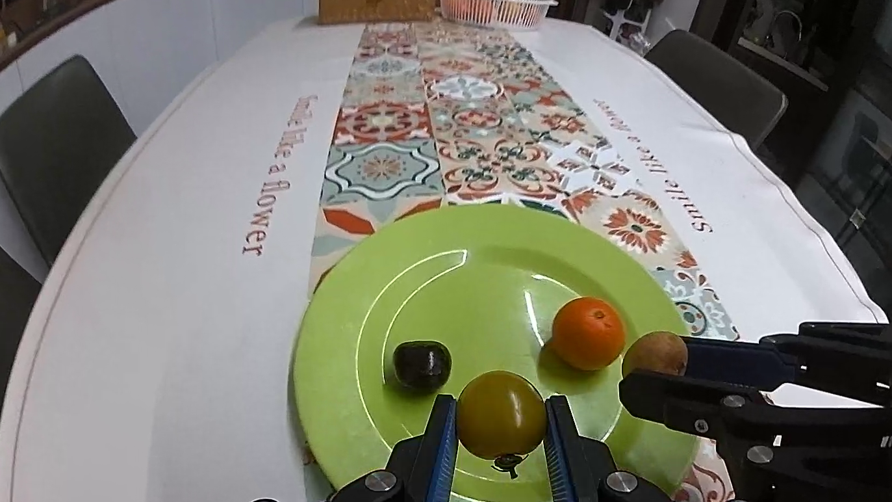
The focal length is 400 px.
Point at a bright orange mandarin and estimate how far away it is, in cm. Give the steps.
Position in the image: (588, 332)
Opposite edges: (577, 369), (600, 299)
Size in the image = √((600 - 577)² + (369 - 299)²) = 74 px
True size ≈ 3.8 cm
Distance from the camera = focal length × true size / size in the image = 400 × 3.8 / 74 = 20.5 cm
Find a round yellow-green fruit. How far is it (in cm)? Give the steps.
Position in the image: (502, 415)
Opposite edges: (460, 394), (541, 441)
Size in the image = √((541 - 460)² + (441 - 394)²) = 94 px
True size ≈ 2.7 cm
Distance from the camera = focal length × true size / size in the image = 400 × 2.7 / 94 = 11.5 cm
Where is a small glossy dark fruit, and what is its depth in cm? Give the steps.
Position in the image: (422, 365)
Opposite edges: (394, 367), (451, 367)
Size in the image = 451 - 394 = 57 px
True size ≈ 2.7 cm
Distance from the camera = focal length × true size / size in the image = 400 × 2.7 / 57 = 18.9 cm
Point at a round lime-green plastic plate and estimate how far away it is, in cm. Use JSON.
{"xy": [375, 318], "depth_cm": 20.8}
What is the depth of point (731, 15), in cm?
123.8
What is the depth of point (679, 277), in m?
0.284
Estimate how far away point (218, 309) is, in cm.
20.6
